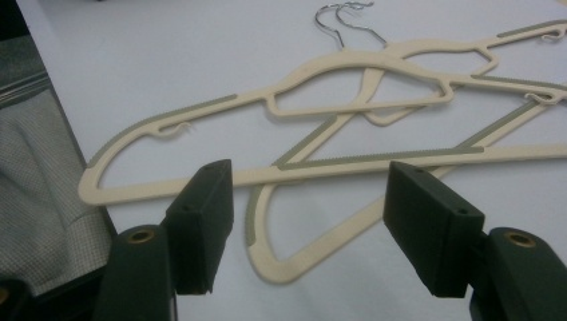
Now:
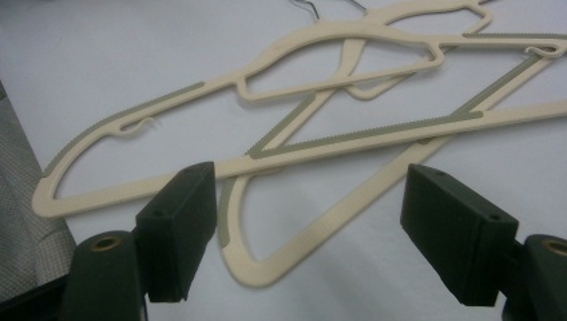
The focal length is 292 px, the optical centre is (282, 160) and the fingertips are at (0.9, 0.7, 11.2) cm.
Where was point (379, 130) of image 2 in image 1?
[391, 155]
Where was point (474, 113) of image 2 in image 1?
[475, 147]
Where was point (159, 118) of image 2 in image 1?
[195, 123]
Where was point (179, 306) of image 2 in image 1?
[205, 299]
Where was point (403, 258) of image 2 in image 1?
[405, 270]
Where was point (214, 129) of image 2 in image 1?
[244, 139]
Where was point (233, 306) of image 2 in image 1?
[255, 299]
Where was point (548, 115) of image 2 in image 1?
[541, 156]
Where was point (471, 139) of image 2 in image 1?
[472, 171]
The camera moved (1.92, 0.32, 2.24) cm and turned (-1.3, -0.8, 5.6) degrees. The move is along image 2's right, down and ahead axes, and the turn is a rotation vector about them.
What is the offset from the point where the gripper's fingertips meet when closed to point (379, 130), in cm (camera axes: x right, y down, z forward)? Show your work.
Match in image 1: (391, 155)
Lens distortion: small, but the shift is too small to rely on once the turn is undone
Depth by eye ≈ 19.1 cm
Right of the camera = (x − centre x) × depth ÷ focal length = (379 − 282) × 19.1 ÷ 292 = 6.3 cm
Down from the camera = (y − centre y) × depth ÷ focal length = (130 − 160) × 19.1 ÷ 292 = -2.0 cm
From the fingertips = (right, down, depth) − fingertips = (6.3, -2.0, 19.1) − (0.9, 0.7, 11.2) = (5.4, -2.7, 7.9) cm
Between the fingers? no
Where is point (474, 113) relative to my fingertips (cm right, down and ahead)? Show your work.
Match in image 1: (475, 147)
Lens distortion: small
Without the rotation = (475, 147) rotated by (1.3, 0.8, -5.6) degrees = (479, 121)
Parallax in y = 121 − 113 = 8 px, too small to triangulate
Depth by eye ≈ 19.0 cm
Right of the camera = (x − centre x) × depth ÷ focal length = (474 − 282) × 19.0 ÷ 292 = 12.5 cm
Down from the camera = (y − centre y) × depth ÷ focal length = (113 − 160) × 19.0 ÷ 292 = -3.1 cm
From the fingertips = (right, down, depth) − fingertips = (12.5, -3.1, 19.0) − (0.9, 0.7, 11.2) = (11.6, -3.8, 7.8) cm
Between the fingers? no
